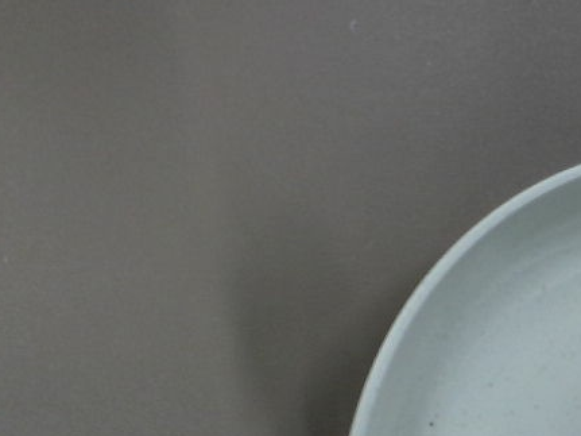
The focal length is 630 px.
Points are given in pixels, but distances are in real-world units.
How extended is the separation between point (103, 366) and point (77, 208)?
0.039 m

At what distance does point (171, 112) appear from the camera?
16.2cm

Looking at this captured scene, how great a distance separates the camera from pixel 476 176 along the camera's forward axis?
171 millimetres

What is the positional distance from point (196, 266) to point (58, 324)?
0.036 metres

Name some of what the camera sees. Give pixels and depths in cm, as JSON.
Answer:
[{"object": "plate", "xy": [577, 359], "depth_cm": 16.5}]

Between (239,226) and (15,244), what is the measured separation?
0.055 meters

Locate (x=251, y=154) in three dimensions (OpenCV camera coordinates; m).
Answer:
(-0.010, -0.017, 0.164)

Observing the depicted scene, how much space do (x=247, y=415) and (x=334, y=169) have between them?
0.217ft

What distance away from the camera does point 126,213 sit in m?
0.159

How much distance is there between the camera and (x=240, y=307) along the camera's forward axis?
0.161 meters

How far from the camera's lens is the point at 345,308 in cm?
16.4

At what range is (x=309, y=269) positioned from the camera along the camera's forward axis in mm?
164

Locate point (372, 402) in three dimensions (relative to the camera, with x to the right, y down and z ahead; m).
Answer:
(0.019, 0.043, 0.147)

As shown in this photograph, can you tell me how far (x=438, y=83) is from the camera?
171 mm

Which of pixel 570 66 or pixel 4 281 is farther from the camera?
pixel 570 66

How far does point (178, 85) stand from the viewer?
6.42 inches
